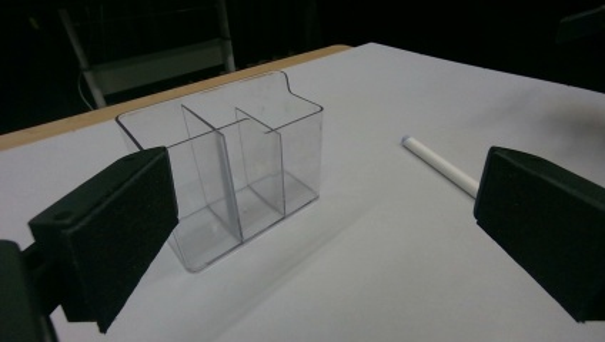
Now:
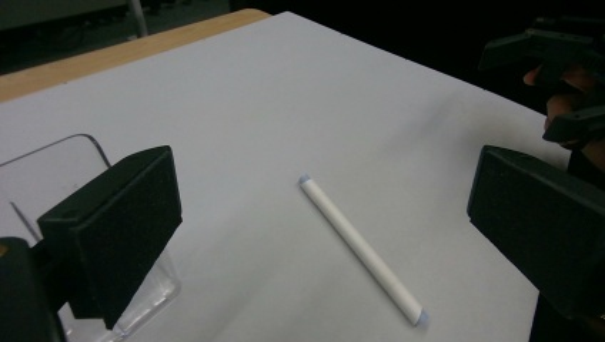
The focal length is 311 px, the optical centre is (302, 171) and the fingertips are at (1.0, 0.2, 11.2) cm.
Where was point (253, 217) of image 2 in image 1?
[367, 160]
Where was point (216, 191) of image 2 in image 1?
[336, 145]
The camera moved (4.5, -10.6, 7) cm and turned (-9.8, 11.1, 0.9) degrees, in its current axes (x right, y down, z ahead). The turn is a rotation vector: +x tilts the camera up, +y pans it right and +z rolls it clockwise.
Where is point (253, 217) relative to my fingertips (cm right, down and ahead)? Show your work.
Same point in image 1: (367, 160)
Lens distortion: small
Corrected for the turn = (367, 160) rotated by (9.8, -11.1, -0.9) degrees = (306, 106)
Parallax in y = 106 - 217 = -111 px
Pixels from centre = 106 - 171 = -65 px
Depth = (focal length * move down - pixels from centre * move ahead) / parallax = (311 * (-10.6) - (-65) * 7) / (-111) = (-3296.6 - (-455)) / (-111) = -2841.6 / (-111) = 25.6 cm
Right of the camera = (x - centre x) * depth / focal length = (253 - 302) * 25.6 / 311 = -4.0 cm
Down from the camera = (y - centre y) * depth / focal length = (217 - 171) * 25.6 / 311 = 3.8 cm
Offset = (right, down, depth) - fingertips = (-4.0, 3.8, 25.6) - (1.0, 0.2, 11.2) = (-5.0, 3.6, 14.4) cm
Is that point where the fingertips would close? no
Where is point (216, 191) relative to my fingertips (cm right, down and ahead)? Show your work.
Same point in image 1: (336, 145)
Lens distortion: small
Corrected for the turn = (336, 145) rotated by (9.8, -11.1, -0.9) degrees = (275, 90)
Parallax in y = 90 - 191 = -101 px
Pixels from centre = 90 - 171 = -81 px
Depth = (focal length * move down - pixels from centre * move ahead) / parallax = (311 * (-10.6) - (-81) * 7) / (-101) = (-3296.6 - (-567)) / (-101) = -2729.6 / (-101) = 27.0 cm
Right of the camera = (x - centre x) * depth / focal length = (216 - 302) * 27.0 / 311 = -7.5 cm
Down from the camera = (y - centre y) * depth / focal length = (191 - 171) * 27.0 / 311 = 1.7 cm
Offset = (right, down, depth) - fingertips = (-7.5, 1.7, 27.0) - (1.0, 0.2, 11.2) = (-8.5, 1.5, 15.8) cm
Is that point where the fingertips would close? no
